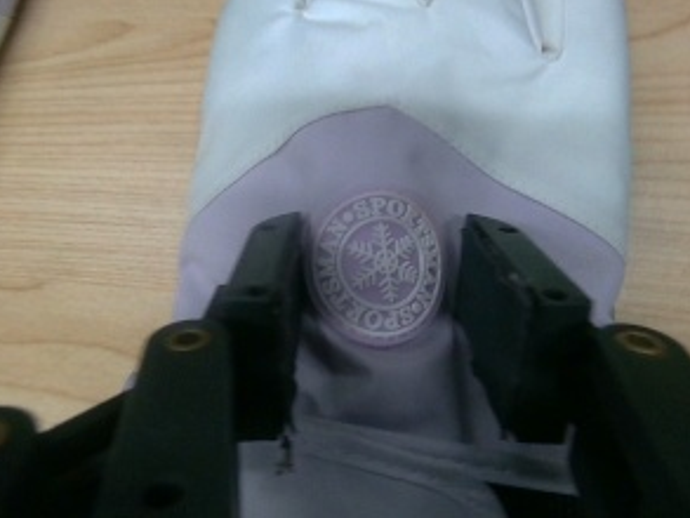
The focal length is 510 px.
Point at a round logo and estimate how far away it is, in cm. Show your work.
Location: (375, 255)
Endpoints: (376, 194), (376, 344)
Apparent size = 344 - 194 = 150 px
Physical size ~ 2.9 cm
Depth = focal length * physical size / apparent size = 510 * 2.9 / 150 = 9.9 cm
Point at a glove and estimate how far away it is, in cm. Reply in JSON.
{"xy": [418, 100], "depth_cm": 12.2}
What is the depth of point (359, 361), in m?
0.098
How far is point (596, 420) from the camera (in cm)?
6.3
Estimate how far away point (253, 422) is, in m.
0.075
